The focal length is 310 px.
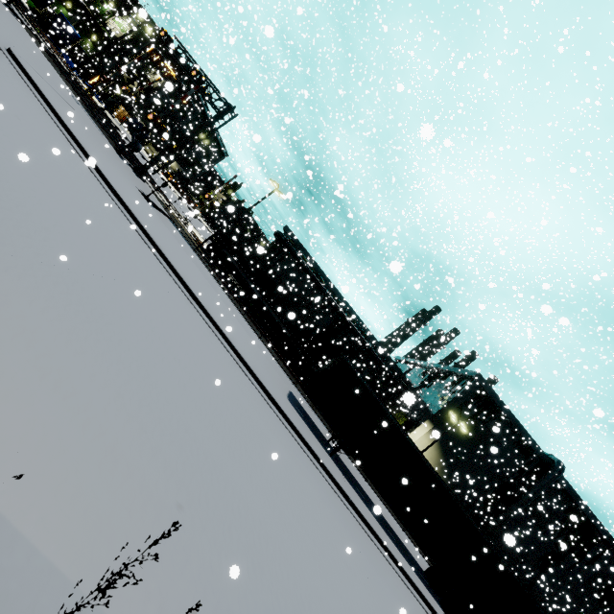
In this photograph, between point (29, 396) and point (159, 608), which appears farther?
point (29, 396)

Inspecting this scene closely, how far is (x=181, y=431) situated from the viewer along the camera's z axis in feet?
18.6

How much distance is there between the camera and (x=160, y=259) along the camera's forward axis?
12711mm

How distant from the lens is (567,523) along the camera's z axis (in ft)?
110

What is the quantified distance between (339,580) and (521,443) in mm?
36772

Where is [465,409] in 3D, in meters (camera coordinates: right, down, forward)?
(18.00, 11.59, 34.81)

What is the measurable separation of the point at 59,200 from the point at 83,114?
65.7 feet

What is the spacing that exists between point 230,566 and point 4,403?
3.66 metres

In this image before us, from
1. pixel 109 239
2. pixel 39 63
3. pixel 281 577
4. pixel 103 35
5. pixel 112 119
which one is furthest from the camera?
pixel 103 35

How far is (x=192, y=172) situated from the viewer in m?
73.6

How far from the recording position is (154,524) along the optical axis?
12.4ft

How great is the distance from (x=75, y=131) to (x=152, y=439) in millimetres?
15764

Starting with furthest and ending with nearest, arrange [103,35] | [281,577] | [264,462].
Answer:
[103,35]
[264,462]
[281,577]

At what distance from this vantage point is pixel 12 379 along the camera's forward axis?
3406 millimetres

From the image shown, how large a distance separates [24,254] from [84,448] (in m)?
3.59

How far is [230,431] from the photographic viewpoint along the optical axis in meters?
7.61

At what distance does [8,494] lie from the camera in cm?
265

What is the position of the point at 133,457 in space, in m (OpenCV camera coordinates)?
(-2.37, 2.06, 4.21)

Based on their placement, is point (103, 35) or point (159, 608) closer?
point (159, 608)

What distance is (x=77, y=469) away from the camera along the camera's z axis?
3.37 meters

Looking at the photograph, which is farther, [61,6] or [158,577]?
[61,6]

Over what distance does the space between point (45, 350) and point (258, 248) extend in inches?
166

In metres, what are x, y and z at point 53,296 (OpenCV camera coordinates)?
(-4.15, -0.16, 5.02)
